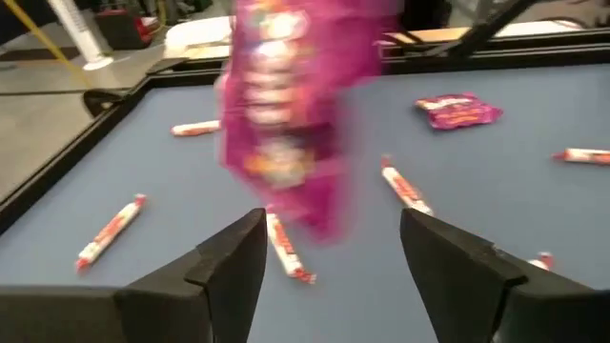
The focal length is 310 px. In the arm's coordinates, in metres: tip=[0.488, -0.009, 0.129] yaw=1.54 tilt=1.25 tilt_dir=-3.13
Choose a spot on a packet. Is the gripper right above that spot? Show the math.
Packet: pixel (291, 95)
Spot straight below the gripper: below the image
Offset right in the image ≈ -0.011 m
Offset up in the image ≈ 0.018 m
Image right, in the arm's axes = (cos(yaw), sin(yaw)) = (cos(1.54), sin(1.54)) = (0.031, 1.000)
Image up, in the arm's axes = (-sin(yaw), cos(yaw)) = (-1.000, 0.031)
Move = offset right · image right + offset up · image up = -0.011 · (0.031, 1.000) + 0.018 · (-1.000, 0.031) = (-0.018, -0.010) m
Goal = tip + move = (0.488, -0.009) + (-0.018, -0.010) = (0.470, -0.019) m
Length of the move = √((-0.018)² + (-0.010)²) = 0.021 m
Lined up (within 0.02 m)? 0.021 ≥ 0.02, so no
